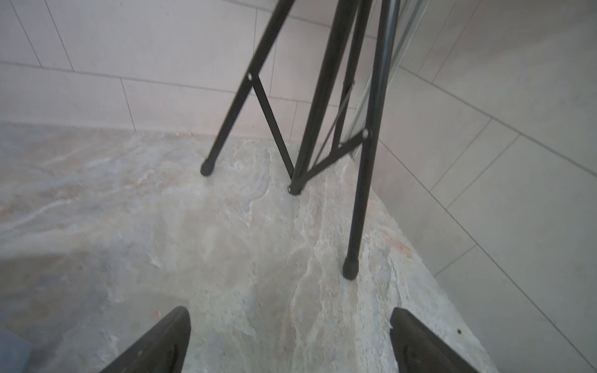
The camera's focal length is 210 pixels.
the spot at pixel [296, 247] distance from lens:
27.5 centimetres.
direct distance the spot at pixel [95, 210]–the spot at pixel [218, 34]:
29.8 centimetres.
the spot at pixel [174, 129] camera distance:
40.3 centimetres.
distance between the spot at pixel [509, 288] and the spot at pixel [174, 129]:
55.6 centimetres.
